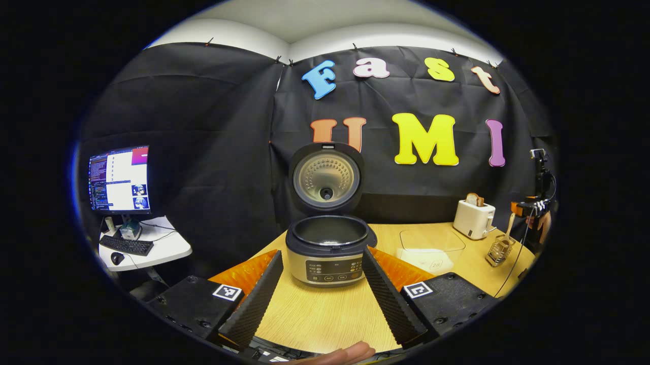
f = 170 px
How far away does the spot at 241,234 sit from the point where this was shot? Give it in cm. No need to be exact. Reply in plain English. The camera is separated from the spot at 241,234 by 83 cm.
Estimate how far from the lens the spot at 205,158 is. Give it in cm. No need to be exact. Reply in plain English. From the lens, the spot at 205,158 is about 67 cm away.
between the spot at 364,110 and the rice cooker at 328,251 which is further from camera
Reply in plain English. Ranking the spot at 364,110 and the rice cooker at 328,251 by depth, the farther comes out as the spot at 364,110.
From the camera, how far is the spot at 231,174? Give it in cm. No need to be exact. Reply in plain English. Along the camera's viewing axis, the spot at 231,174 is 78 cm out.
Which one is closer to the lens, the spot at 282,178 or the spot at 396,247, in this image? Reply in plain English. When the spot at 282,178 and the spot at 396,247 are compared by distance to the camera, the closer is the spot at 396,247.
